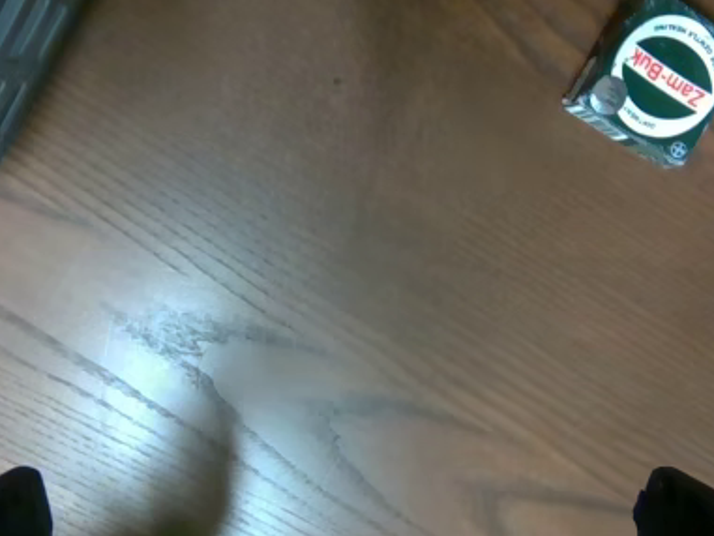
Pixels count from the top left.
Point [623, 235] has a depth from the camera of 13.2 inches.
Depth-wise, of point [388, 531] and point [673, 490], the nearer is point [673, 490].
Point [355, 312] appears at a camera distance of 13.1 inches.
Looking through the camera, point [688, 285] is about 13.5 inches away.
